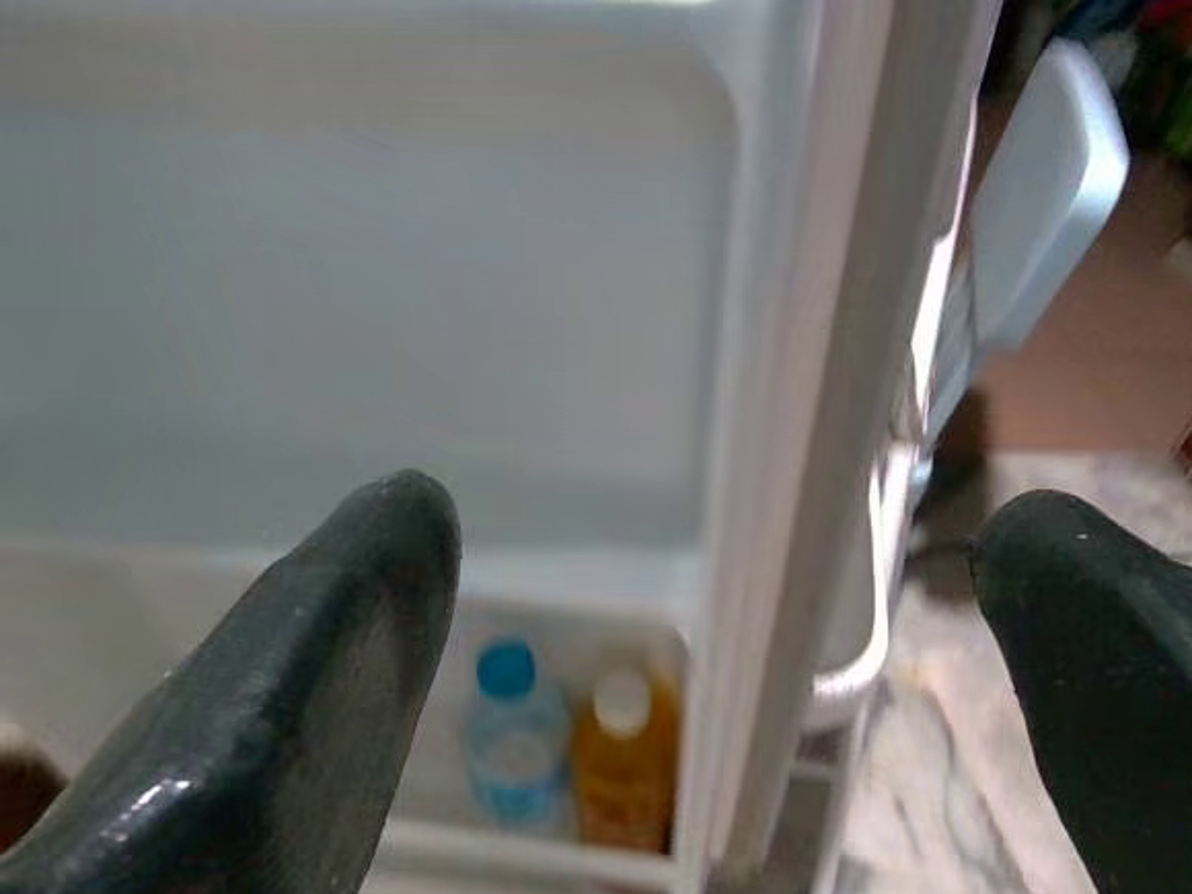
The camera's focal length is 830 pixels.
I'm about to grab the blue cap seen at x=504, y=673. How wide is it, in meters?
0.030 m
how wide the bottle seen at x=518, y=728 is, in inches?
2.3 in
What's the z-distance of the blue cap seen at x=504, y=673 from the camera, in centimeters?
43.1 cm
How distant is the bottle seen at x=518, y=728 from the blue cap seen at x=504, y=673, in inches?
1.5 in
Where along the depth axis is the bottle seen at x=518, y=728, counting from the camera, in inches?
17.6 in
